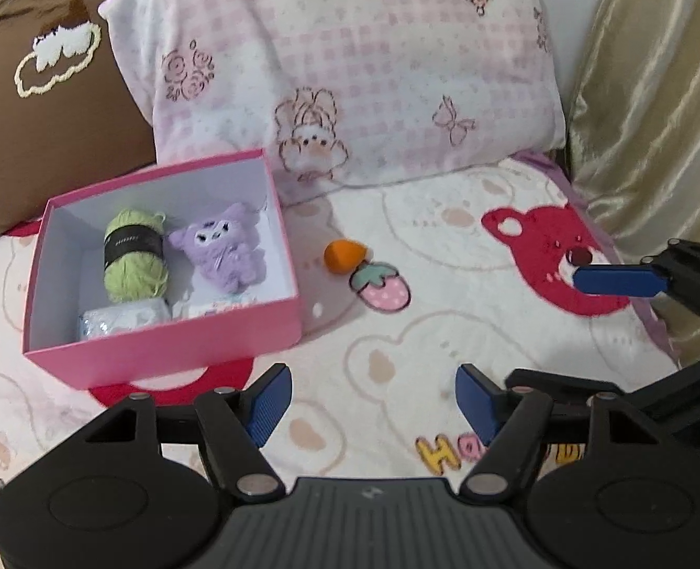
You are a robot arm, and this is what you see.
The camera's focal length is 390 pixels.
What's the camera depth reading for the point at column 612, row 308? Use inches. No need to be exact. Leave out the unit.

18

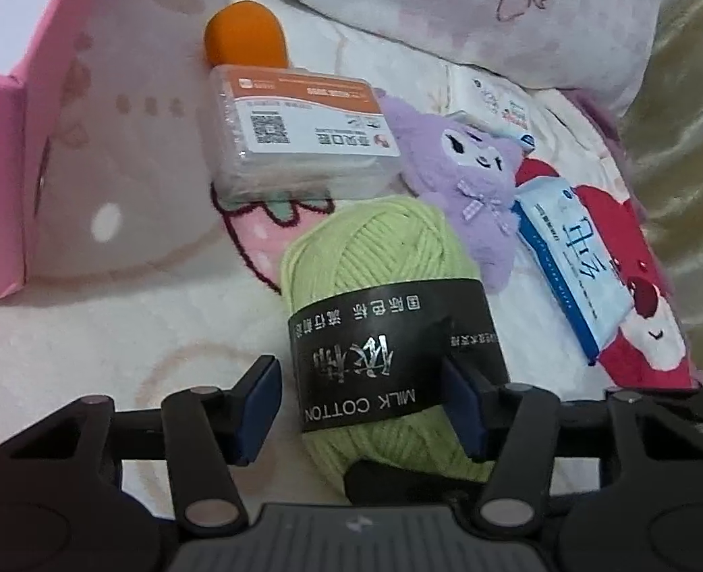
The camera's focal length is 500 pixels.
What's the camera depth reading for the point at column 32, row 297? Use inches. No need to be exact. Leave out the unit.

6

